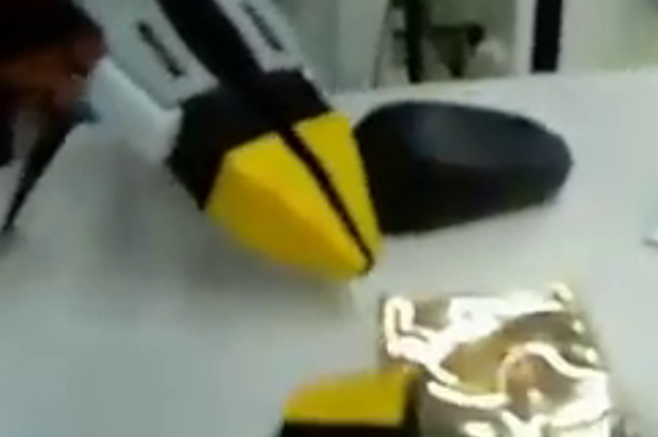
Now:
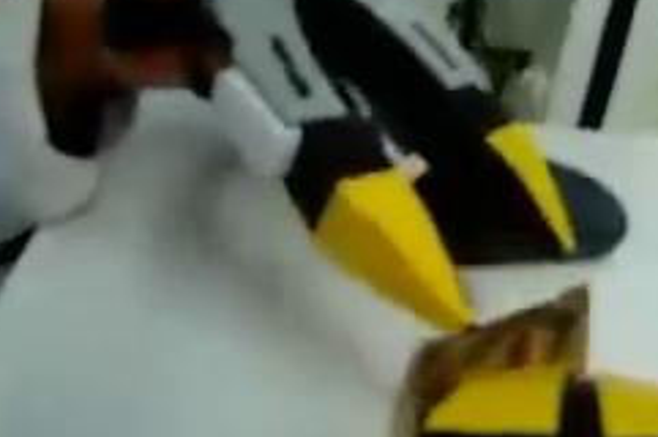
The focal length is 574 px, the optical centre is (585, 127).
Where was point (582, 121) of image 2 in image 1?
[536, 76]
